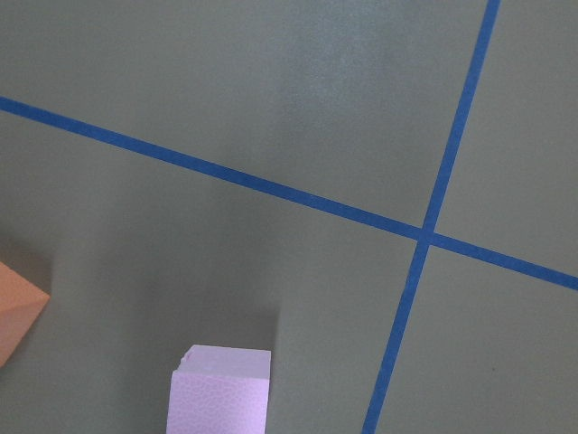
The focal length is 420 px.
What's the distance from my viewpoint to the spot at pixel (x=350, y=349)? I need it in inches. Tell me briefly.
It's 12.8 inches away.
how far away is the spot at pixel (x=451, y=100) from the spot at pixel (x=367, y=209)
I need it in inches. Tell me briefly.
4.4 inches
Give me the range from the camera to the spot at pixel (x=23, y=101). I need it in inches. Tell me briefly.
Roughly 12.7 inches from the viewpoint.
